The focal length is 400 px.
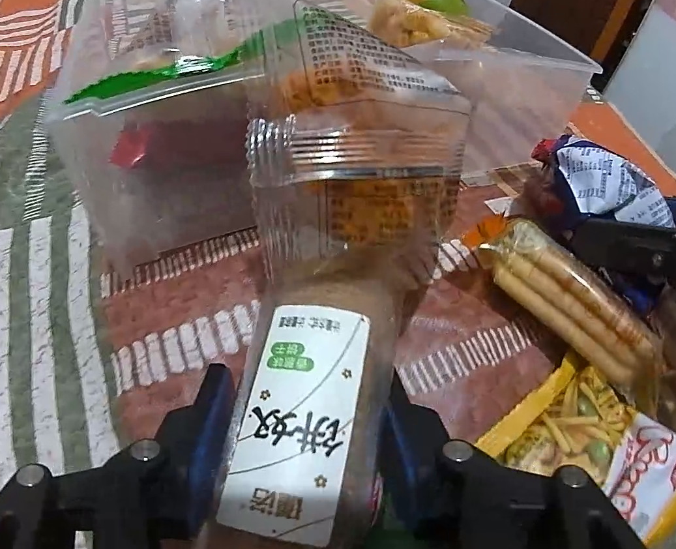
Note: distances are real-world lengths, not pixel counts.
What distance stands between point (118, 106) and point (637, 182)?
7.59 inches

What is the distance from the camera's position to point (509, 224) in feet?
0.468

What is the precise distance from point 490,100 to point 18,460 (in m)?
0.241

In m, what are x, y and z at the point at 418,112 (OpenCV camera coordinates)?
(0.021, -0.041, 0.096)

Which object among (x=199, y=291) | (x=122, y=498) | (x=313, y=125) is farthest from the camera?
(x=199, y=291)

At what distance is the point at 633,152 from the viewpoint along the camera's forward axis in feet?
0.843

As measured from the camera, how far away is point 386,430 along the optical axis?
0.093 metres

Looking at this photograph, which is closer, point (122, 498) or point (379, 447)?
point (122, 498)

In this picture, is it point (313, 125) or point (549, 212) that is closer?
point (313, 125)

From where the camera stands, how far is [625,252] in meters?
0.126

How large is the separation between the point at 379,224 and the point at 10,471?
0.155 m

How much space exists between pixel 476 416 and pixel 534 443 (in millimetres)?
23

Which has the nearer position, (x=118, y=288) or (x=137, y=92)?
(x=137, y=92)

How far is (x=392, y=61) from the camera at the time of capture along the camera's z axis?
0.094m

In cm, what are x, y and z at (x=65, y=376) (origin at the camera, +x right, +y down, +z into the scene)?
(-10.3, 4.0, 12.4)

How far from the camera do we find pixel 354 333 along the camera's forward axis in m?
0.098

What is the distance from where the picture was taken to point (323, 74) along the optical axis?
0.088m

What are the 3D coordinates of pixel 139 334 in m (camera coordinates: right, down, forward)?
(-0.071, 0.022, 0.131)

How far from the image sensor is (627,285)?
0.127 m

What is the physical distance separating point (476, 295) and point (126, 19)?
235 millimetres

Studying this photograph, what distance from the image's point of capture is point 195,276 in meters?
0.144

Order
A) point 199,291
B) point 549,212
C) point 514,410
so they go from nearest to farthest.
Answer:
point 514,410 < point 199,291 < point 549,212

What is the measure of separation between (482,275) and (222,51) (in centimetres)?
12.5
